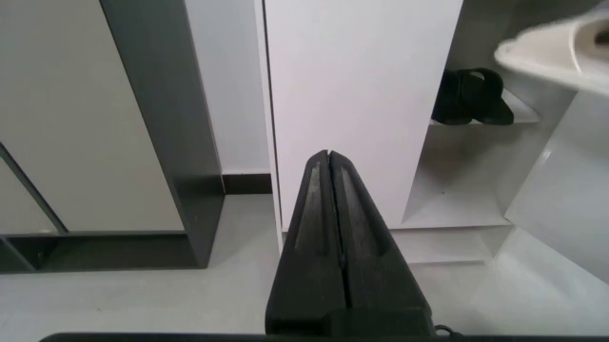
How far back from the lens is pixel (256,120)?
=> The camera's distance to pixel (256,120) comes out to 74.5 cm.
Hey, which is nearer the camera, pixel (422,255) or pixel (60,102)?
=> Of pixel (422,255) and pixel (60,102), the camera is closer to pixel (60,102).
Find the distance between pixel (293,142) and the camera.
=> The distance from the camera to pixel (293,142) is 48.6 cm.
